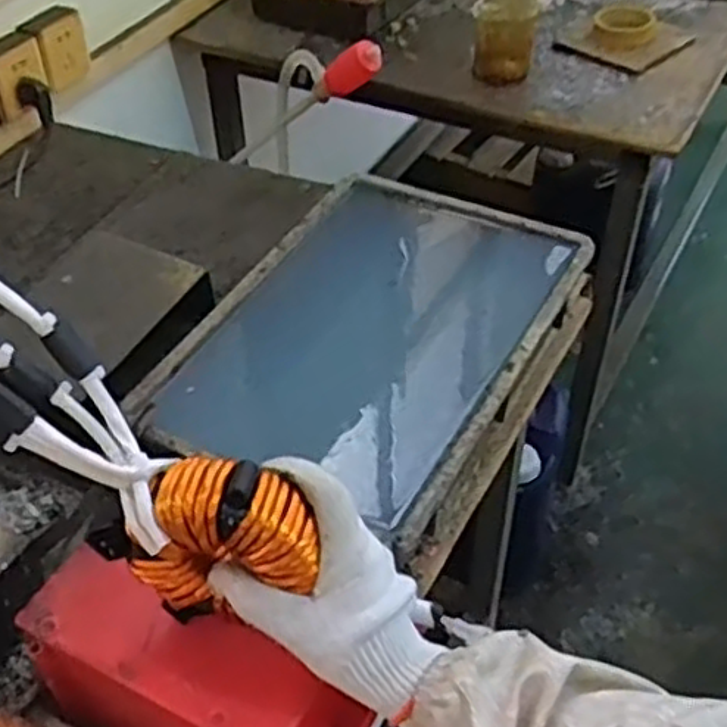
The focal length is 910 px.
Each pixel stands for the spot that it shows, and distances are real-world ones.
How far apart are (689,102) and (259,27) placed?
681mm

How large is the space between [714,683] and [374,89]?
1076 millimetres

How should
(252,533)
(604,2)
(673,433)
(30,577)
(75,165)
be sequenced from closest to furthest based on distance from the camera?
(252,533), (30,577), (75,165), (604,2), (673,433)

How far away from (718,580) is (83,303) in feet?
4.188

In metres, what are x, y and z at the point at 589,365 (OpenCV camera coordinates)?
(0.393, 0.005, 1.628)

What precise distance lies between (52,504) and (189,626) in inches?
7.41

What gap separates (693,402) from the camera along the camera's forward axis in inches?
75.04

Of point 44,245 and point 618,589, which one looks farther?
point 618,589

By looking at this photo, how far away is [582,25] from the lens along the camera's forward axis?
1471mm

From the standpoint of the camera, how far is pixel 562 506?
171.9 centimetres

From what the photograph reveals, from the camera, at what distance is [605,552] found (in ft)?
5.488

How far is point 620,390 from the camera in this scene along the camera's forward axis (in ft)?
6.424

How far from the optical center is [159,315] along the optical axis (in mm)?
891

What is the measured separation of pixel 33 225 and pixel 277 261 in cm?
39.6

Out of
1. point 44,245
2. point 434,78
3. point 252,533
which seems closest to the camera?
point 252,533

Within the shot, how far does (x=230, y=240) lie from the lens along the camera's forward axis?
1096mm

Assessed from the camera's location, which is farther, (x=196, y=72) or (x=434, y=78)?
(x=196, y=72)

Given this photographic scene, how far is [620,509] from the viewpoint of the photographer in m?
1.768

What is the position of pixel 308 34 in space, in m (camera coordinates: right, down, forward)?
(-0.091, -0.531, 1.510)

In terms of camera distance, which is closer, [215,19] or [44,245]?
[44,245]

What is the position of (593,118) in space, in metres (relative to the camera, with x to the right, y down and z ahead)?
(0.314, -0.334, 1.298)

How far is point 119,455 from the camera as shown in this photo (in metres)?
0.514

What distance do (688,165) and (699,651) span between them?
1.310m
